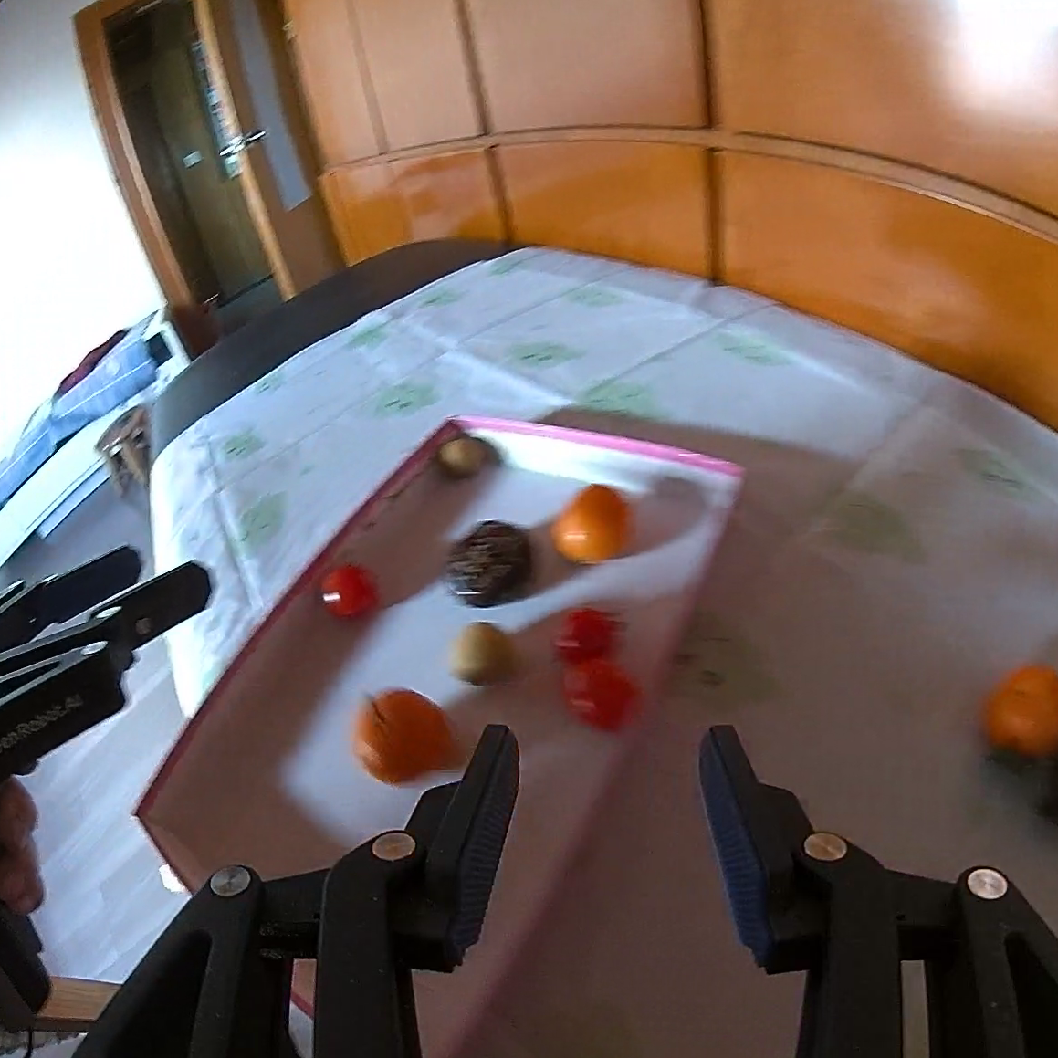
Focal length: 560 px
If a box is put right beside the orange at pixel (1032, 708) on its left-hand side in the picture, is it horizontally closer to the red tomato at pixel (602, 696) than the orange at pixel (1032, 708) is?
Yes
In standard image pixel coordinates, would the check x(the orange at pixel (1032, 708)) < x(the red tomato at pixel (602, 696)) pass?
No
